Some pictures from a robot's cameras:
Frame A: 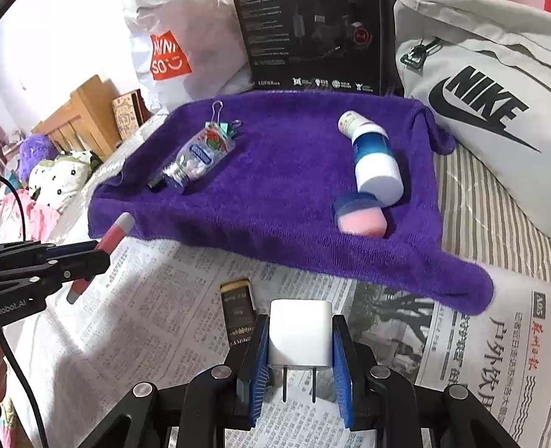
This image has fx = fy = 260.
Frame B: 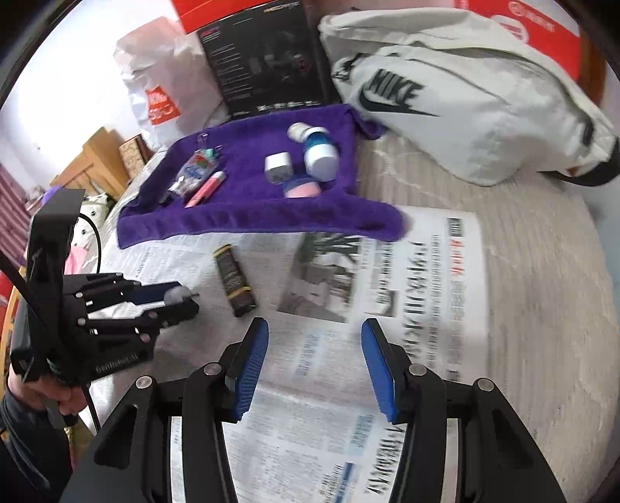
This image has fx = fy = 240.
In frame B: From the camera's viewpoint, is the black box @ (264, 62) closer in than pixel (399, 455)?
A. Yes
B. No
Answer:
B
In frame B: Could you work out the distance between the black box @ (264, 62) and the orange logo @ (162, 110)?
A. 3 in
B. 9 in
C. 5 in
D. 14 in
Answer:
B
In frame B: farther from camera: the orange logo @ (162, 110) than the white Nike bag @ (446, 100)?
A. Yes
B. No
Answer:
A
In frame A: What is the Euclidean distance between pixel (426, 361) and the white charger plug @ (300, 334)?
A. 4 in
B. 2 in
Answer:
A
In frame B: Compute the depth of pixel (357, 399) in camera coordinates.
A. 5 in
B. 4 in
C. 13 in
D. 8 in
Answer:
A
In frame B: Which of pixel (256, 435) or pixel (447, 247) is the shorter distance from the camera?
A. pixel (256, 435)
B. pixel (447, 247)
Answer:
A
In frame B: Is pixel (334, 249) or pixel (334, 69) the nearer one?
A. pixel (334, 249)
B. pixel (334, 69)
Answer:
A
